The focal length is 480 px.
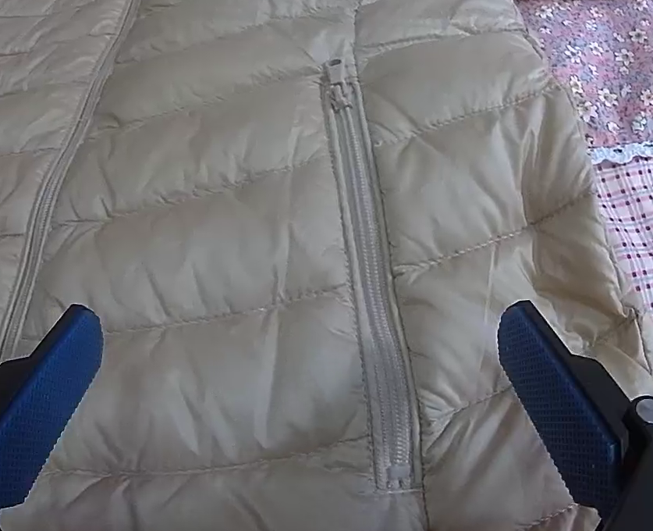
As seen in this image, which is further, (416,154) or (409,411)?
(416,154)

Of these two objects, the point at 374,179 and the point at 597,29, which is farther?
the point at 597,29

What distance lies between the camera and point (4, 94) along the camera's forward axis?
0.221 metres

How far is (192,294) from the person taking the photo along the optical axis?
152 mm

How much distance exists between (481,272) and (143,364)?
4.30 inches

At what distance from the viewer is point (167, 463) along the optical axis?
128 millimetres

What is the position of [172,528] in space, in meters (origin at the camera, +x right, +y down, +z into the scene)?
(-0.041, 0.077, 0.118)

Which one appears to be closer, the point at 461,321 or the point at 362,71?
the point at 461,321

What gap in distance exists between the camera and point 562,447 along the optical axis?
0.079 meters

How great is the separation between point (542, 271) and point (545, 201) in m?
0.024

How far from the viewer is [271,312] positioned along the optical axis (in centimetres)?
14.7

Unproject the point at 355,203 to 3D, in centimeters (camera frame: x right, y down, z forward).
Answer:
(1.0, -2.1, 16.0)

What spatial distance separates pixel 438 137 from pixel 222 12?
0.134 metres

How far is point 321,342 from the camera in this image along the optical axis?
141 millimetres

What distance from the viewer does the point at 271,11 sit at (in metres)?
0.209

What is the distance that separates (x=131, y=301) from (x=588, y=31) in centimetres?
25.5

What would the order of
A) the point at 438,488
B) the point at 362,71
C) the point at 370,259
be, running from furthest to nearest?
the point at 362,71, the point at 370,259, the point at 438,488

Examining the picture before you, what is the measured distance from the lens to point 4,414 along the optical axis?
0.066 m

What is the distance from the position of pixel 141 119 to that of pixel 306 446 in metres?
0.150

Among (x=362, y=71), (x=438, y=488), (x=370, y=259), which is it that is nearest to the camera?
(x=438, y=488)

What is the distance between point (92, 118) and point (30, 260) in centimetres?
7.7

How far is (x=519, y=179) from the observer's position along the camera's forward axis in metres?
0.152

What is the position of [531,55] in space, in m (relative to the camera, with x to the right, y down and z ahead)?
(0.087, -0.083, 0.173)
